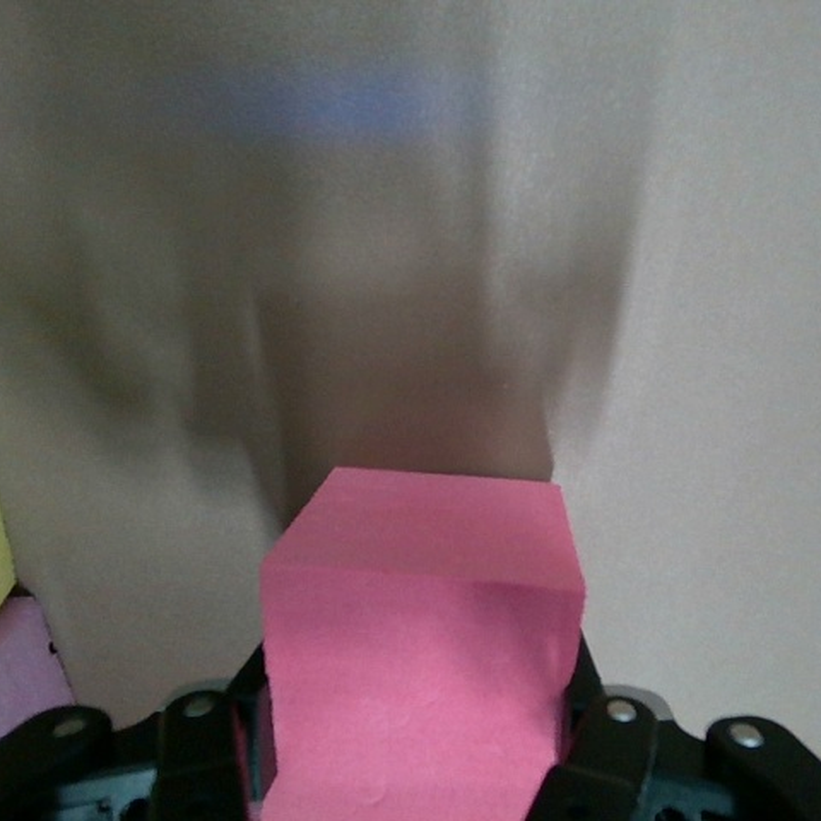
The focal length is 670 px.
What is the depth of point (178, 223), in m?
0.140
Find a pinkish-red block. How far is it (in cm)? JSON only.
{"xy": [421, 594], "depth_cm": 11.7}
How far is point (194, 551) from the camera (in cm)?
18.0
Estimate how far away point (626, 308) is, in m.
0.156
